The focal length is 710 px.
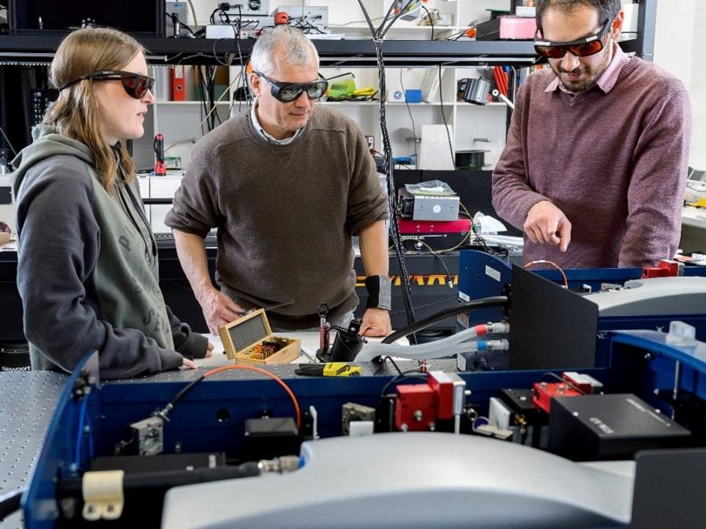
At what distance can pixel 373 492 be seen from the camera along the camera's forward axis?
0.58 m

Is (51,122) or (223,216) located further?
(223,216)

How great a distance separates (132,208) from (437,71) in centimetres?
408

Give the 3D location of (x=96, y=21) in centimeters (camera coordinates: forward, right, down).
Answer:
(289, -104, -99)

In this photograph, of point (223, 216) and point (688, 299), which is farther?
point (223, 216)

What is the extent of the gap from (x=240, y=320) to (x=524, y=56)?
1765mm

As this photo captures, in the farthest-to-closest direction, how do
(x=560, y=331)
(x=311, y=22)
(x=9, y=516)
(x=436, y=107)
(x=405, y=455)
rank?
(x=436, y=107), (x=311, y=22), (x=560, y=331), (x=9, y=516), (x=405, y=455)

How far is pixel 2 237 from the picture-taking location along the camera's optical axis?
3211mm

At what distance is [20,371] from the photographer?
150cm

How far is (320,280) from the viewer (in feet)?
6.73

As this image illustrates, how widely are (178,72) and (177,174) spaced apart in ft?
5.74

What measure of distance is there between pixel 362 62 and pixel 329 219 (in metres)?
1.09

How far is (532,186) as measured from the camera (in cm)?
190

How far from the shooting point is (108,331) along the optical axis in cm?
130

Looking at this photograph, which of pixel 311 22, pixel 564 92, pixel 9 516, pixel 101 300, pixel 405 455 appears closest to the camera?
pixel 405 455

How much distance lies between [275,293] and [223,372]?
2.33 ft

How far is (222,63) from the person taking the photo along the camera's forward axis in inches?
110

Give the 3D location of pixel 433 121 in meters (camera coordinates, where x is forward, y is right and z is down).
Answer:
(5.61, 0.63, -1.13)

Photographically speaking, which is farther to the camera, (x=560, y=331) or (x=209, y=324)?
(x=209, y=324)

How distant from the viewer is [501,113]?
18.8 feet

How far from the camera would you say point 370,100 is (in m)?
5.23

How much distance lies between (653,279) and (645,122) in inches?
22.3

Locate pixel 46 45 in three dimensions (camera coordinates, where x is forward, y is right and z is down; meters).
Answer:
(2.59, -1.11, -0.80)
